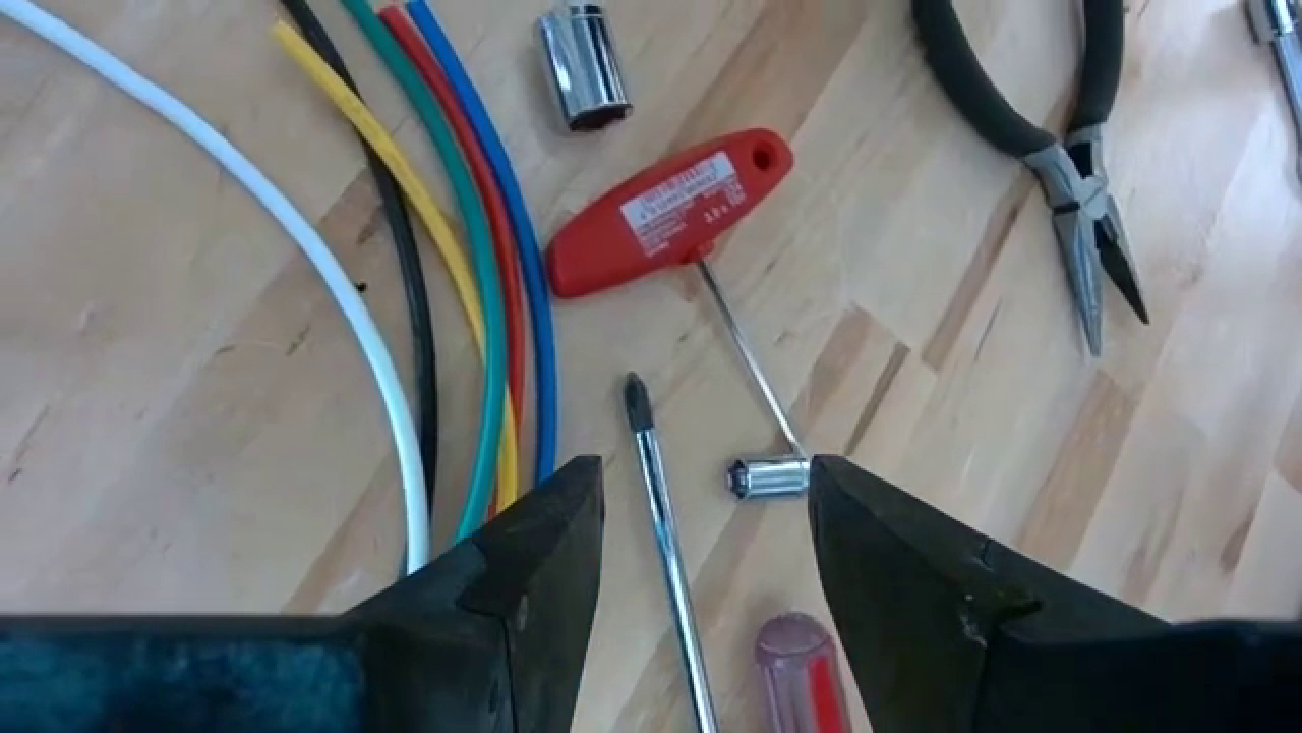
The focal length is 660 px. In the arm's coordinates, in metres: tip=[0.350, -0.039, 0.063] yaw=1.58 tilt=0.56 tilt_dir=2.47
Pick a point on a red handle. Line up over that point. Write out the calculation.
Red handle: pixel (647, 231)
Where the gripper would land: (597, 462)
Gap right in the image: about 0.008 m
Gap up in the image: about 0.058 m
Image right, in the arm's axes = (cos(yaw), sin(yaw)) = (cos(1.58), sin(1.58)) = (-0.009, 1.000)
Image up, in the arm's axes = (-sin(yaw), cos(yaw)) = (-1.000, -0.009)
Move = gap right * image right + gap up * image up = 0.008 * (-0.009, 1.000) + 0.058 * (-1.000, -0.009) = (-0.058, 0.007) m
Goal = tip + move = (0.350, -0.039) + (-0.058, 0.007) = (0.292, -0.032) m
Distance to move = sqrt((-0.058)^2 + 0.007^2) = 0.058 m
Lined up already (within 0.02 m)? 0.058 >= 0.02, so no
